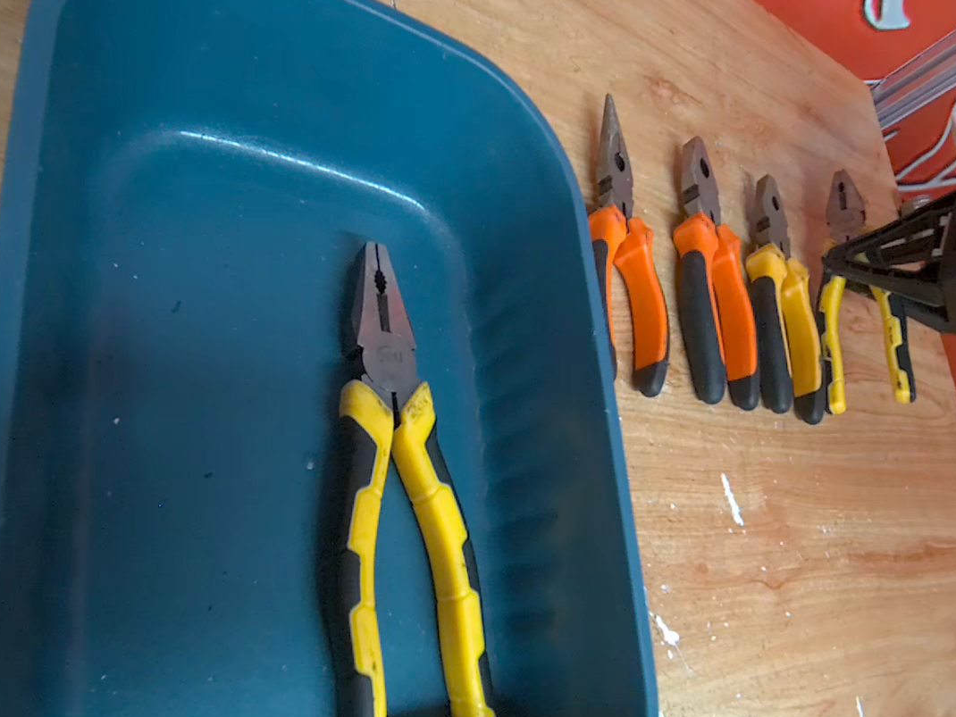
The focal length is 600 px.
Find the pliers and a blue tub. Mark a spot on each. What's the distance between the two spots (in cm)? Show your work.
Pliers: at (619, 232), depth ≈ 30.4 cm
Blue tub: at (250, 124), depth ≈ 21.2 cm
Offset across the image ≈ 15.6 cm
Depth offset = 30.4 − 21.2 = 9.2 cm
Distance = √(offset across the image² + depth offset²) = √(15.6² + 9.2²) = 18.1 cm
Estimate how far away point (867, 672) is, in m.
0.36
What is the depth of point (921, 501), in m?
0.46
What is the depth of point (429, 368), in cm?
23.7
